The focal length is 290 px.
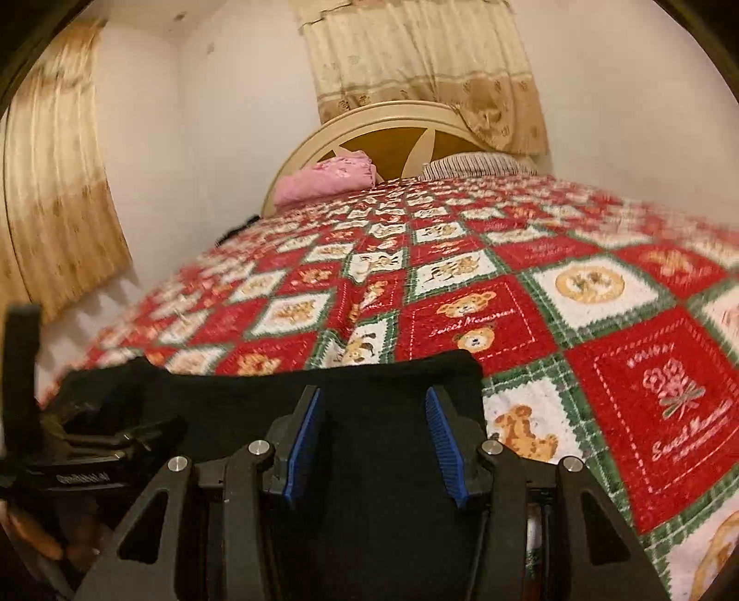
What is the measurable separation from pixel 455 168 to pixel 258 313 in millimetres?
1409

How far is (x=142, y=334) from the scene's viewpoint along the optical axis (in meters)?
0.37

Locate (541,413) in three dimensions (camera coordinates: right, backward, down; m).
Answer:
(0.070, -0.099, 0.040)

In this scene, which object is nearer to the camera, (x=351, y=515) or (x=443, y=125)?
(x=351, y=515)

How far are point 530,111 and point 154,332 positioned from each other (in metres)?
2.12

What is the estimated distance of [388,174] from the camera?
1645mm

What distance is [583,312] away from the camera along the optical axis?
0.13 m

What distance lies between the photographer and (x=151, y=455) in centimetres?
10.8

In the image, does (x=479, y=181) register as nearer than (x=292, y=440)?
No

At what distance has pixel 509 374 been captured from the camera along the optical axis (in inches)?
4.82

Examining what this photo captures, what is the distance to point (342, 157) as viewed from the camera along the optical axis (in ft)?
4.84

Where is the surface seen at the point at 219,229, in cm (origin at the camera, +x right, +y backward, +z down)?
(-123.7, -197.0, -71.6)

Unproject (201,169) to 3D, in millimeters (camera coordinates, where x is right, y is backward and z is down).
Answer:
(-1372, -1739, -1183)

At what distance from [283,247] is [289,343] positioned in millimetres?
365

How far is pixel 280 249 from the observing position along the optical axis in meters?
0.55

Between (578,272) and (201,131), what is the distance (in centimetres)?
251.7

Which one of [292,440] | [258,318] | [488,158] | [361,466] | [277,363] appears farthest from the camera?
[488,158]

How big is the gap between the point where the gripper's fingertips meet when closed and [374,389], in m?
0.006

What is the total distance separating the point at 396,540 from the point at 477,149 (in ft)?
6.25

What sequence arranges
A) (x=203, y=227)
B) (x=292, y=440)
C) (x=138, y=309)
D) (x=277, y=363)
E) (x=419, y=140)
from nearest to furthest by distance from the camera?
(x=292, y=440)
(x=277, y=363)
(x=138, y=309)
(x=419, y=140)
(x=203, y=227)

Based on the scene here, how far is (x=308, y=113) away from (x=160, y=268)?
1.42 meters

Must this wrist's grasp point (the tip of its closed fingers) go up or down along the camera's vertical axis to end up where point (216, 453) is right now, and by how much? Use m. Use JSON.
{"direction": "down", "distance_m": 0.034}

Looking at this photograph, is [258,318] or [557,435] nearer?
[557,435]

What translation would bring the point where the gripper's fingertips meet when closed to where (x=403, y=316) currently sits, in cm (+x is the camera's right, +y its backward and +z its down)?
(2.1, -7.8, -3.7)

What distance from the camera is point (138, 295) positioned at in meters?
1.26

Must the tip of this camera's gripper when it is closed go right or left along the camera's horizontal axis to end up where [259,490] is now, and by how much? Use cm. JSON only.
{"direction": "left", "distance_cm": 3.0}

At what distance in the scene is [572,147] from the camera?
4.313ft
